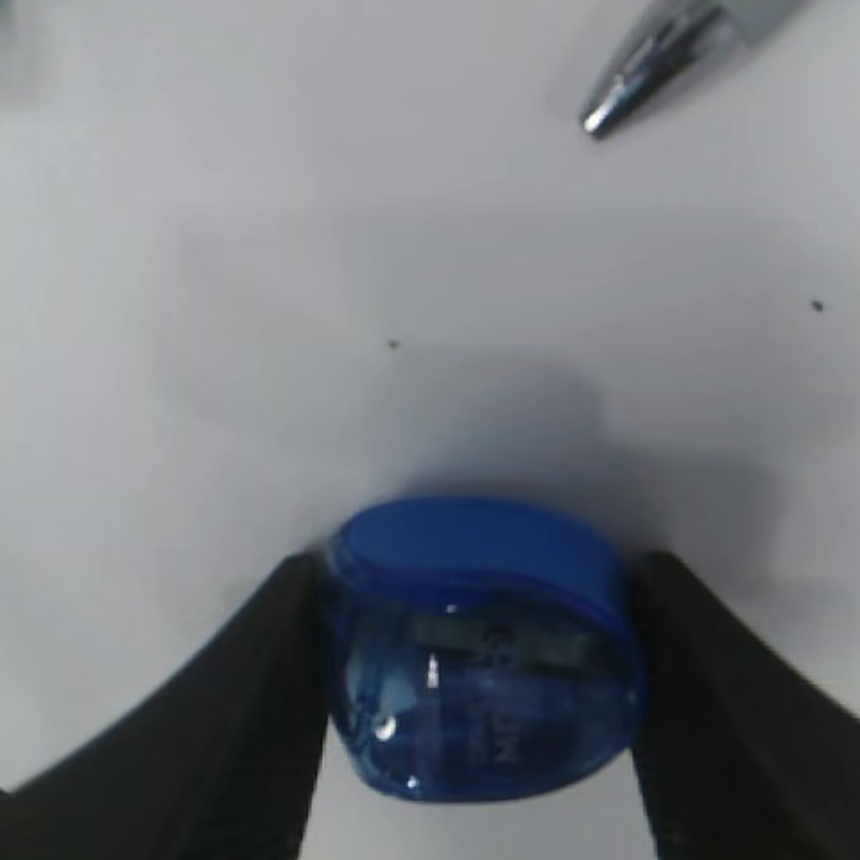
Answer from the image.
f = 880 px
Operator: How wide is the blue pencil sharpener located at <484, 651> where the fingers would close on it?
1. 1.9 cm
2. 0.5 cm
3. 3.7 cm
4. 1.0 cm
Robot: 3. 3.7 cm
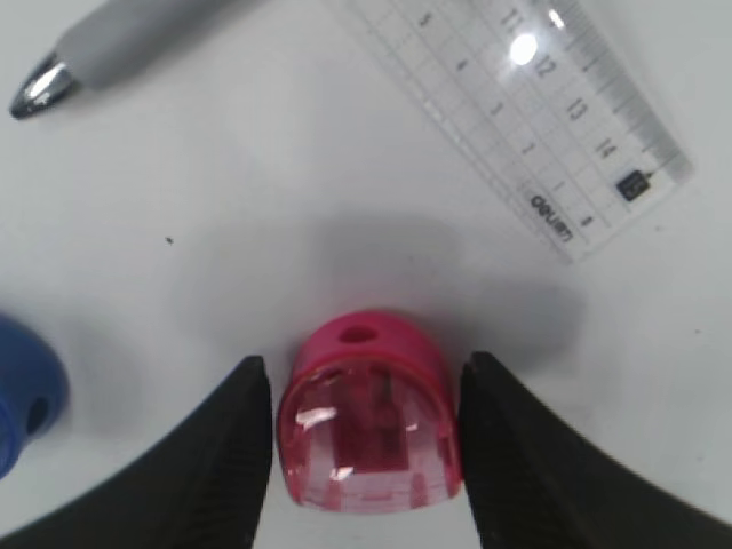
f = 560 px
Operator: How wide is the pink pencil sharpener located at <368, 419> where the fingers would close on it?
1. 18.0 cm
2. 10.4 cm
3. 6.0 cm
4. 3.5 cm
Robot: 4. 3.5 cm
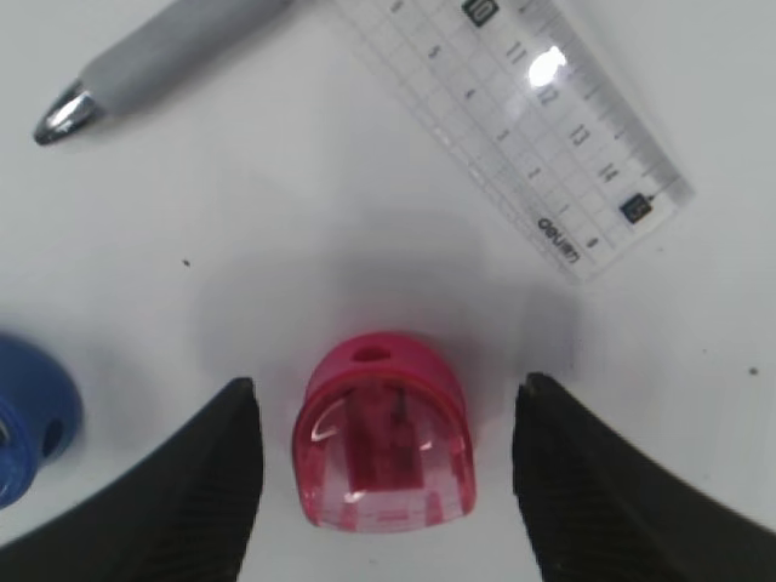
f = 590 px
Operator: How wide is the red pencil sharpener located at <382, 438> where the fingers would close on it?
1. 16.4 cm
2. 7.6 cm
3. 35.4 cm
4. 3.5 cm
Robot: 4. 3.5 cm
